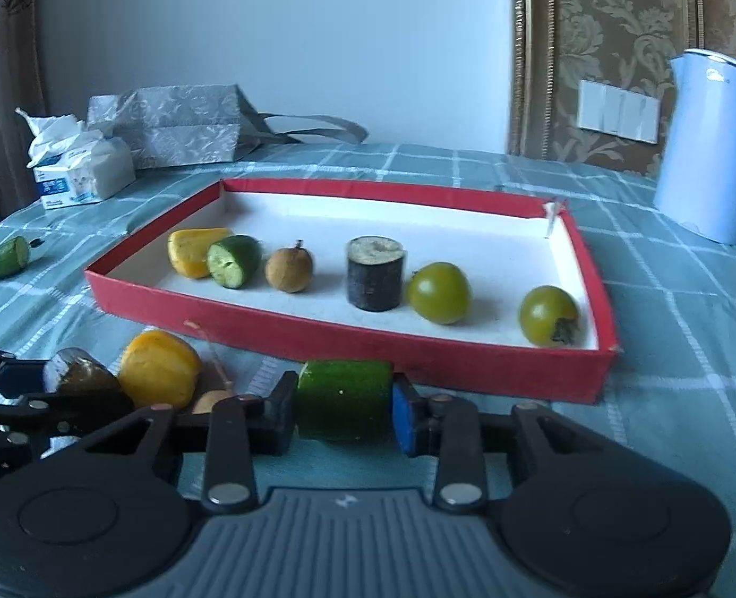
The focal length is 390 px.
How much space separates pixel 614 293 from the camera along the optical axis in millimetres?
254

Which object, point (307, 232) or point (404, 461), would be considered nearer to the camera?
point (404, 461)

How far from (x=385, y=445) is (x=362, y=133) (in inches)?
22.23

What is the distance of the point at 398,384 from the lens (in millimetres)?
126

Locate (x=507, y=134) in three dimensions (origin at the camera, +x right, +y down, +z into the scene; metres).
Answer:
(0.251, -0.288, 0.629)

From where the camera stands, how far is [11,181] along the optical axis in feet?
2.263

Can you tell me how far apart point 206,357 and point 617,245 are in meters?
0.357

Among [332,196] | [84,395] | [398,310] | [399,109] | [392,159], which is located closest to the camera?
[84,395]

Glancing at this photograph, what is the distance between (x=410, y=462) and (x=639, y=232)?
0.364 metres

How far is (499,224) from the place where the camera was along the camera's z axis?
318 millimetres

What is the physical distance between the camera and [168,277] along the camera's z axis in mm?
267

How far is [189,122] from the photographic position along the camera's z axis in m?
0.500

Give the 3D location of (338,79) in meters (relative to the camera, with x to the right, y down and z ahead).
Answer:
(-0.053, -0.424, 0.683)

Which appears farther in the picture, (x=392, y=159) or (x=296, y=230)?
(x=392, y=159)

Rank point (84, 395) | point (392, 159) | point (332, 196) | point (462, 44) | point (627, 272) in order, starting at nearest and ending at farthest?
point (84, 395), point (627, 272), point (332, 196), point (392, 159), point (462, 44)

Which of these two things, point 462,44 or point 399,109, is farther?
point 399,109

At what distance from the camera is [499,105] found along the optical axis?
0.650 metres

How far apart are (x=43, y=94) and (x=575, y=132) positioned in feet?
4.550

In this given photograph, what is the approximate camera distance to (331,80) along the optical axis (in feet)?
2.252

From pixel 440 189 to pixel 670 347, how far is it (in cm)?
22.2

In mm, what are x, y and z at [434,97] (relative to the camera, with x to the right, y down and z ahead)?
(130, -377, 670)

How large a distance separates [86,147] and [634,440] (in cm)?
62.5

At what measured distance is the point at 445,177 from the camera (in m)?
0.463
